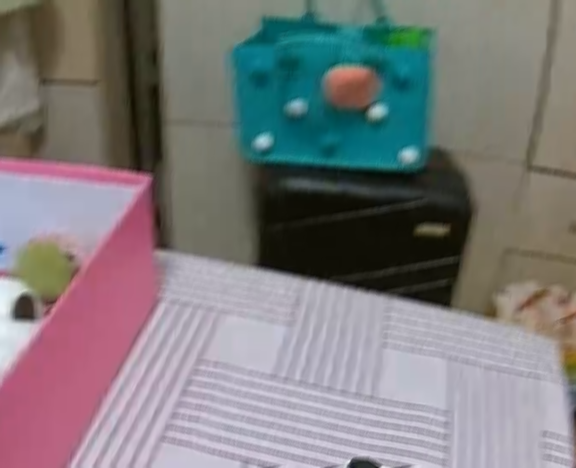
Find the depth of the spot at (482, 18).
1006 millimeters
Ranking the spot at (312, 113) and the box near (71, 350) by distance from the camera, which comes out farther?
the spot at (312, 113)
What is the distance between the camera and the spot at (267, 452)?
364 millimeters
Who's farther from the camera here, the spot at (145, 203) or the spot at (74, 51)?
the spot at (74, 51)
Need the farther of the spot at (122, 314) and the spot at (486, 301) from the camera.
the spot at (486, 301)
